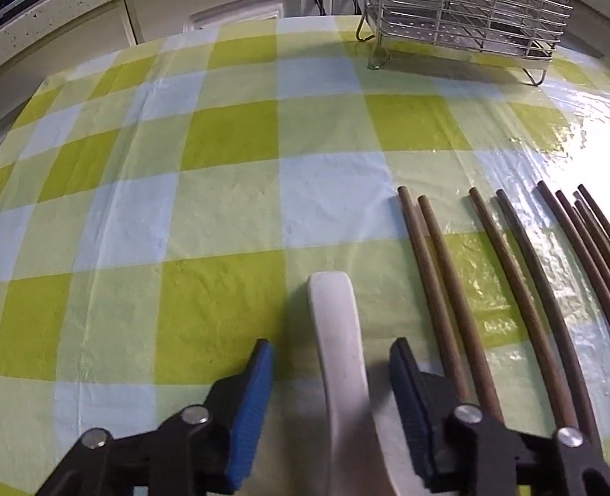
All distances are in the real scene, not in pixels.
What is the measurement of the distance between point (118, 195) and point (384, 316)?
0.156 m

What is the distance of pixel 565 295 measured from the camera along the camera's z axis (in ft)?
0.442

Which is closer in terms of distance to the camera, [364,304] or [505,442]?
[505,442]

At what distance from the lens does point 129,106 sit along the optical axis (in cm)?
22.9

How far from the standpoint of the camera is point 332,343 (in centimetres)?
11.5

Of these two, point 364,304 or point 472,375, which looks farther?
point 364,304

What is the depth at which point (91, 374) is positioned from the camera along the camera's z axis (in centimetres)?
12.6

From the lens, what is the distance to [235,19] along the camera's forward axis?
40.1 cm

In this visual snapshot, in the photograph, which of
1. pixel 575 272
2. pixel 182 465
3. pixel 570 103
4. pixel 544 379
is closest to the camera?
pixel 182 465

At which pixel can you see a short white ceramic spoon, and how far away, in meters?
[353, 434], 0.097 meters

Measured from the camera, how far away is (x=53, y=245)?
16.5 centimetres

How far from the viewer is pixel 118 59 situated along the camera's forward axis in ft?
0.936

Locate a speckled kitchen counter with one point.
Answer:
[49,3]

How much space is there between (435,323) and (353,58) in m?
0.213

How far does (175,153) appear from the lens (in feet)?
0.635

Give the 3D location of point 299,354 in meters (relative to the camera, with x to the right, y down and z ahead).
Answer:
(-0.002, 0.040, 0.130)

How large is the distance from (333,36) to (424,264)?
0.235 meters

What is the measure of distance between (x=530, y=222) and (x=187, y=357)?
0.179 m

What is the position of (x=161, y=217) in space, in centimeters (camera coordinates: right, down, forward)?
(-7.4, -1.6, 16.9)
